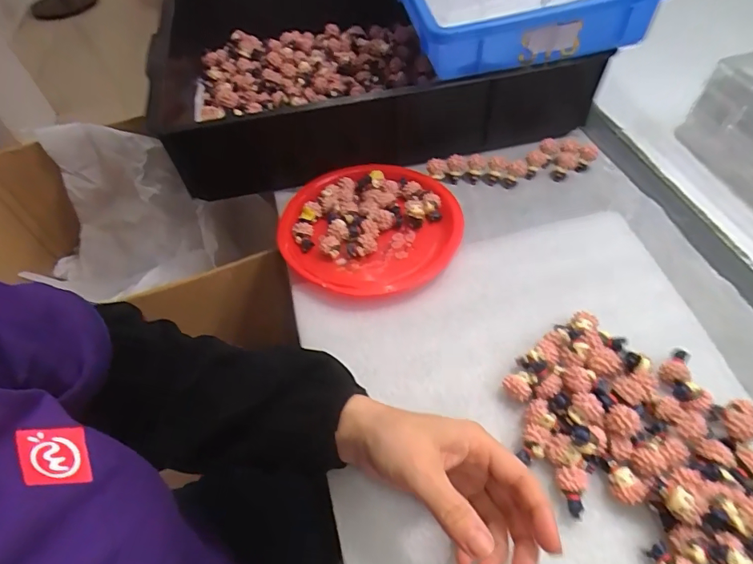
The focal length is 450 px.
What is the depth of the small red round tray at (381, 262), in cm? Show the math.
Endpoints: (277, 229), (464, 229)
True size: about 19.0 cm
Size in the image = 464 - 277 = 187 px
Depth = focal length * true size / size in the image = 450 * 19.0 / 187 = 45.7 cm
